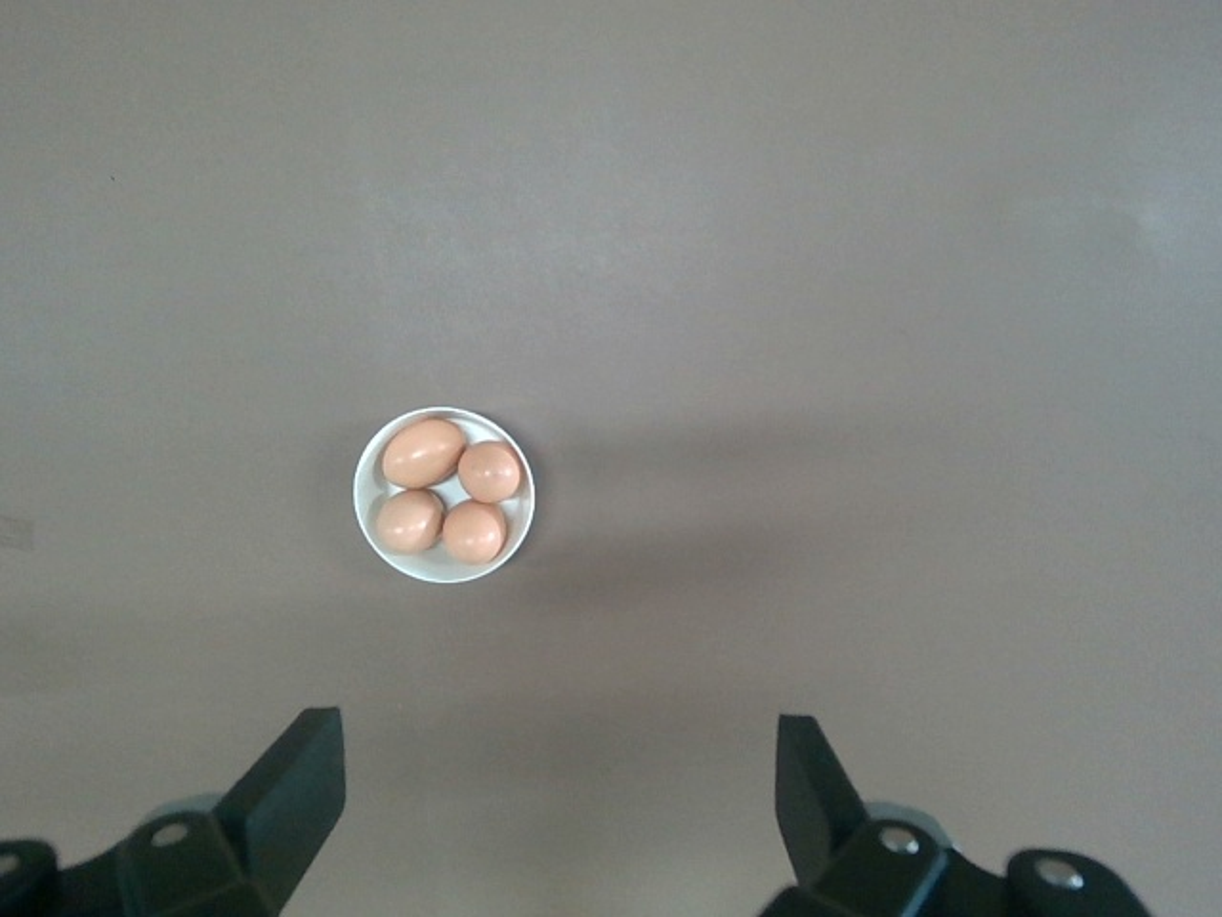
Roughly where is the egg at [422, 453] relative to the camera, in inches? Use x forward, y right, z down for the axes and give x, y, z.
(19.3, -5.0, -0.2)

